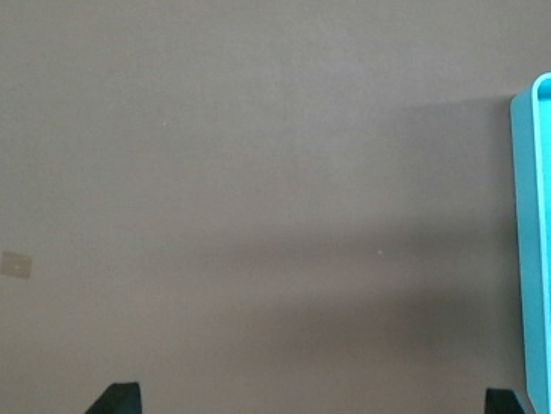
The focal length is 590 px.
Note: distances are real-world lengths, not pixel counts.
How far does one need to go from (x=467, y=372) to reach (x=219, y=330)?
9.71 inches

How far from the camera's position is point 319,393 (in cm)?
58.1

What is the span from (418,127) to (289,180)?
13.3 cm

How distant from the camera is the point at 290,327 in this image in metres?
0.578

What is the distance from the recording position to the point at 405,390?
569 millimetres

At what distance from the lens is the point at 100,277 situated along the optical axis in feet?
1.965

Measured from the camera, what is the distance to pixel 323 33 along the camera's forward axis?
54.3cm

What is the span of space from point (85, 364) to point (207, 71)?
1.025ft

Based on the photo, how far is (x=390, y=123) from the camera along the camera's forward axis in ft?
1.783

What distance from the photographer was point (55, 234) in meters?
0.600

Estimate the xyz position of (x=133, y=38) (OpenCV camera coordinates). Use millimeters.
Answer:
(-132, -159, 569)

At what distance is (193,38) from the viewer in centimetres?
56.1

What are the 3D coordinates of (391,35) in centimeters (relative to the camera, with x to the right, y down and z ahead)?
(10.9, -16.1, 53.4)

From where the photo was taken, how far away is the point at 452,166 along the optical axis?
1.770ft

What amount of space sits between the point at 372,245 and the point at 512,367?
18.5 centimetres

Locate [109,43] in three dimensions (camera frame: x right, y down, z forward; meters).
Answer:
(-0.155, -0.155, 0.572)

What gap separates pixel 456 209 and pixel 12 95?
0.438 meters

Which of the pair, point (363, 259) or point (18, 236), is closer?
point (363, 259)

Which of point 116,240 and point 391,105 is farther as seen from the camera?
point 116,240

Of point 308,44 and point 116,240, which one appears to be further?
point 116,240

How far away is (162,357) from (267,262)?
14.2 centimetres
